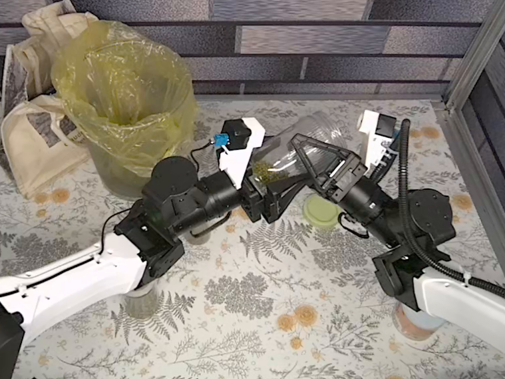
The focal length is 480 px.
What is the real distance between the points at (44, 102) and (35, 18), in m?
0.22
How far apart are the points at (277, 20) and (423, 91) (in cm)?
46.8
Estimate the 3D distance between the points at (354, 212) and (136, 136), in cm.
37.4
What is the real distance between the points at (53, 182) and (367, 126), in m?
0.70
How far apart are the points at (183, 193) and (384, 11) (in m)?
0.77
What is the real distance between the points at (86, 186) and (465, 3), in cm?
93.4
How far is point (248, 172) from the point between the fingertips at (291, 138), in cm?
8.7
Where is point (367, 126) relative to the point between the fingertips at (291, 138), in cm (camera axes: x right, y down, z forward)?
10.1, -1.7, -2.7
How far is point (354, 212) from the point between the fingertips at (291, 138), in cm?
13.4
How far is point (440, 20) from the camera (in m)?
1.11
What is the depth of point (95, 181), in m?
1.07
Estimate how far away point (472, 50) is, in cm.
114.0
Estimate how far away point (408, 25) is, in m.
1.12
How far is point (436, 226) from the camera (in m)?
0.58
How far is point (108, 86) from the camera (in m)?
1.00
